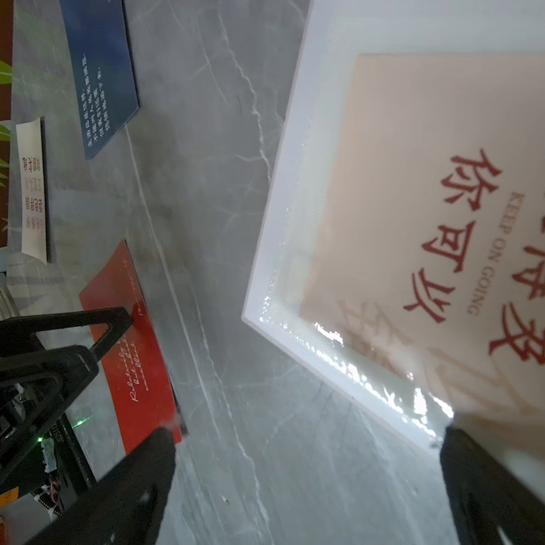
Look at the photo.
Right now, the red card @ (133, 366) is 20 cm from the gripper tips.
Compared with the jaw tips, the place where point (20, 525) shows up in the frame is lower.
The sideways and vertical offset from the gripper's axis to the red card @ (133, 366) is 14 cm left and 8 cm down.
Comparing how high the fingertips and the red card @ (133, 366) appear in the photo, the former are lower.
